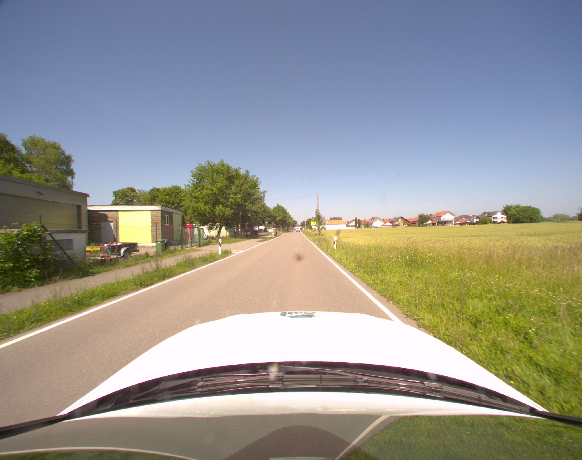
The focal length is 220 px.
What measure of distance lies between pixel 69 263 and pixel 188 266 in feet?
12.6

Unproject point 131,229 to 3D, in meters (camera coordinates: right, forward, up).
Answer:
(-15.13, 20.12, -0.09)

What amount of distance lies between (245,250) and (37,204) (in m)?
13.6

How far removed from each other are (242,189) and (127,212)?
1728 cm

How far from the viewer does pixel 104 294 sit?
5157 mm

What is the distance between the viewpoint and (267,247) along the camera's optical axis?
19.2 m

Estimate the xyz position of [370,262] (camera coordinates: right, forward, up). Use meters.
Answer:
(2.68, 7.69, -1.17)

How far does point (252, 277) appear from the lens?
703 centimetres

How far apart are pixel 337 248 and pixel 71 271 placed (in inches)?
433

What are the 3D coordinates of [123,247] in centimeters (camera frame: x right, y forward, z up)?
(-900, 1142, -97)

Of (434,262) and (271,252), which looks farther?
(271,252)

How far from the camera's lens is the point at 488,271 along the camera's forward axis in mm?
5561

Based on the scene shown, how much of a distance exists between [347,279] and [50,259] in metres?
9.55

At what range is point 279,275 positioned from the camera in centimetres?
737

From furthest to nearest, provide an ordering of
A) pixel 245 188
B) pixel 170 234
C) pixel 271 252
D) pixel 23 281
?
pixel 245 188 → pixel 170 234 → pixel 271 252 → pixel 23 281

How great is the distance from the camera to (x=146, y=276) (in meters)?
6.47

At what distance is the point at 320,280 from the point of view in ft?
21.2

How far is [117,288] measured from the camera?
18.4 feet

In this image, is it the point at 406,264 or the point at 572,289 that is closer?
the point at 572,289

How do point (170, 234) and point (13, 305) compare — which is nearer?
point (13, 305)

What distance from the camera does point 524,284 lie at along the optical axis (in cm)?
447

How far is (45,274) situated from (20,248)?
3.17ft

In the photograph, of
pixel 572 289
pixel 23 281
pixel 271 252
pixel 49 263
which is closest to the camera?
pixel 572 289
